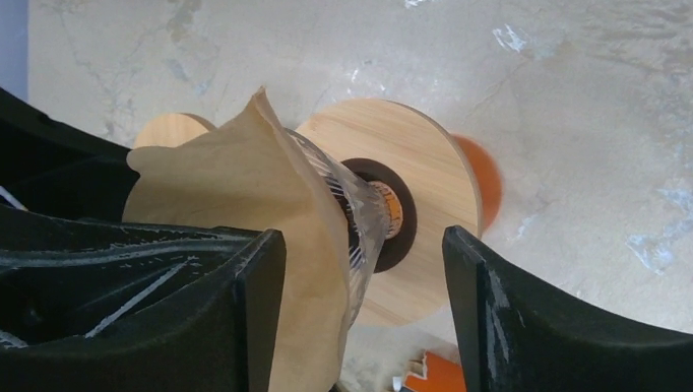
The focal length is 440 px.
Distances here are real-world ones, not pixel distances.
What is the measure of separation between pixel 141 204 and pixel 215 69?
31.6 centimetres

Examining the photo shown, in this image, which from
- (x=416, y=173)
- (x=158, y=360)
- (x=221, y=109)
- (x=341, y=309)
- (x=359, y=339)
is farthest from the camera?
(x=221, y=109)

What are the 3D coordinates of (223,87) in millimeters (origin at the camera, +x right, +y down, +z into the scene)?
(-123, -108, 450)

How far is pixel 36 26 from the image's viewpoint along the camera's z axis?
0.602 m

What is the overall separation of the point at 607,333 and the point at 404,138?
151 mm

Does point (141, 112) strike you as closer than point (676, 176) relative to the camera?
No

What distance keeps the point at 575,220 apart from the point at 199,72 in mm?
379

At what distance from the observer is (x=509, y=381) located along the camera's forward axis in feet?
0.314

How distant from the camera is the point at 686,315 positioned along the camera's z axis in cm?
27.9

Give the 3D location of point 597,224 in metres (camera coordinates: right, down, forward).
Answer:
(0.175, 0.020, 0.299)

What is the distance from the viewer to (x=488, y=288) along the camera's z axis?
0.357 feet

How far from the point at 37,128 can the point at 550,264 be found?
1.027 feet

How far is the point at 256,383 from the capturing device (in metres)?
0.123

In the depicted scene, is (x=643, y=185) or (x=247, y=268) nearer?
(x=247, y=268)

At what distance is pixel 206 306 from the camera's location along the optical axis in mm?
95

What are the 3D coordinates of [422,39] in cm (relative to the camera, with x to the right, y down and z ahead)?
(5.9, -12.2, 34.4)

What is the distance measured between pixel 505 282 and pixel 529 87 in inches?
9.69

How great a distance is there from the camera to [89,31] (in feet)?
1.787

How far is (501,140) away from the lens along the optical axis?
324 mm

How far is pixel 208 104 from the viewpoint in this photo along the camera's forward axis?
462mm

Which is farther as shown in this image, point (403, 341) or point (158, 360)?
point (403, 341)

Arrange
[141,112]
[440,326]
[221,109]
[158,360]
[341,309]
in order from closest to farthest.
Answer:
[158,360] → [341,309] → [440,326] → [221,109] → [141,112]

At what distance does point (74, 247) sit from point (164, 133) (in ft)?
0.752
